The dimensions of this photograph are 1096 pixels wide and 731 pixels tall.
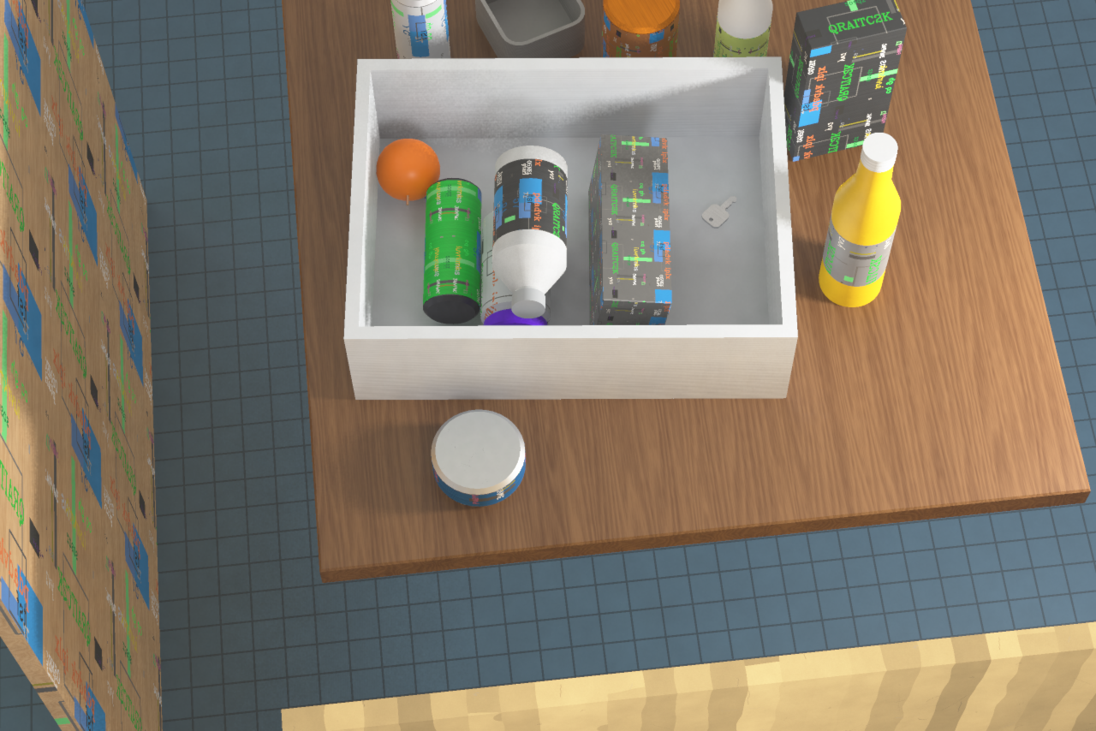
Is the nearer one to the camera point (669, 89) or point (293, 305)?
point (669, 89)

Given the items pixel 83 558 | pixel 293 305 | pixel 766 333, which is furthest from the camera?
pixel 293 305

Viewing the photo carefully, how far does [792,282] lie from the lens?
1.967 meters

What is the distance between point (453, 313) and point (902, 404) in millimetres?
425

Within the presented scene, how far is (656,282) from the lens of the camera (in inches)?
78.23

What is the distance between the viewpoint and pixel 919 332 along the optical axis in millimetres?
2079

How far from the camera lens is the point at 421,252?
2120mm

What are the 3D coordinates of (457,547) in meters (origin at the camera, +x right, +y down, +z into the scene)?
(-0.081, 0.164, 1.982)

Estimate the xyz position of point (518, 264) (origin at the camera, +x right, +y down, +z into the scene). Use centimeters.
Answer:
(-2.6, -9.1, 196.7)

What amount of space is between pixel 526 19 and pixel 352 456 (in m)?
0.514

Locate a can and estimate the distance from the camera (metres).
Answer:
(478, 458), 1.984 metres

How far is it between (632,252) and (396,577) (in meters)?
1.001

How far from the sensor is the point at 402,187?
2.101 m

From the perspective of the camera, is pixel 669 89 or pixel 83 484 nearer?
pixel 669 89

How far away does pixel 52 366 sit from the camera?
2285 mm

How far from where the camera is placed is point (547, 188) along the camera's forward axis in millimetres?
2002

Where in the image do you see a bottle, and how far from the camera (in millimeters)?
(861, 227), 1966 millimeters

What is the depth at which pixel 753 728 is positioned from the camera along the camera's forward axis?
1.680 meters

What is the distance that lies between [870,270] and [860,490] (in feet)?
0.667
